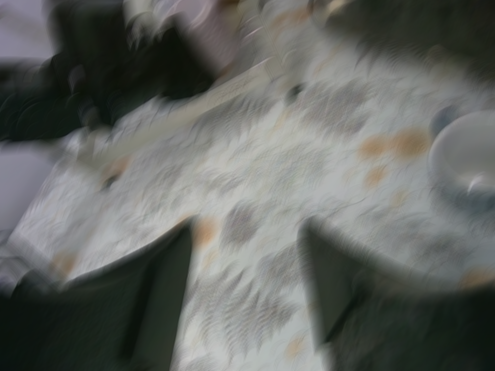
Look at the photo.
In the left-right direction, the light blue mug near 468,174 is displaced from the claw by 9 inches to the right.
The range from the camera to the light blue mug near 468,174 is 12 inches.
